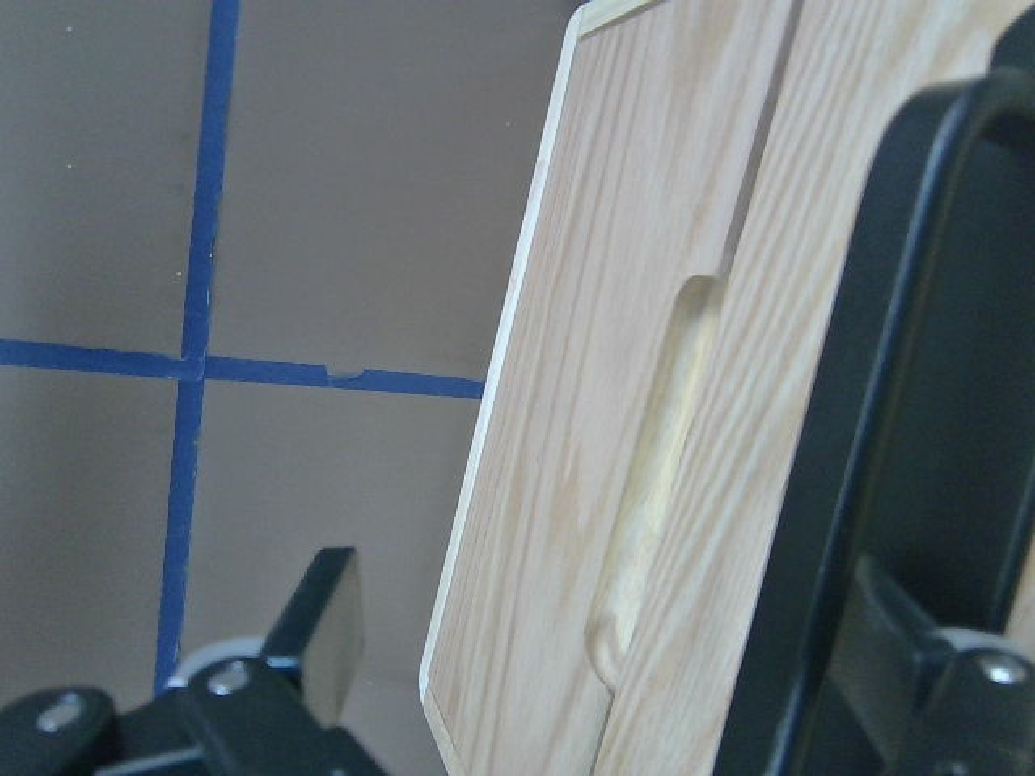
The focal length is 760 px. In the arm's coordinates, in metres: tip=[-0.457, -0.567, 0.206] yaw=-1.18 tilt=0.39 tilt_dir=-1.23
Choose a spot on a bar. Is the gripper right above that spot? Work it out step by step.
Bar: at (874, 403)
Spot straight below the gripper: (394, 380)
Offset right in the picture: about 0.029 m
Offset up in the picture: about 0.043 m, after correcting for the viewing angle (in raw pixels, the point is below the landing spot)
Picture right, in the arm's axes = (cos(yaw), sin(yaw)) = (cos(-1.18), sin(-1.18)) = (0.381, -0.925)
Picture up, in the arm's axes = (-sin(yaw), cos(yaw)) = (0.925, 0.381)
Move = offset right * picture right + offset up * picture up = 0.029 * (0.381, -0.925) + 0.043 * (0.925, 0.381) = (0.051, -0.010) m
Goal = tip + move = (-0.457, -0.567) + (0.051, -0.010) = (-0.406, -0.577) m
Distance to move = sqrt(0.051^2 + (-0.010)^2) = 0.052 m
Lined up (within 0.02 m)? 0.052 >= 0.02, so no
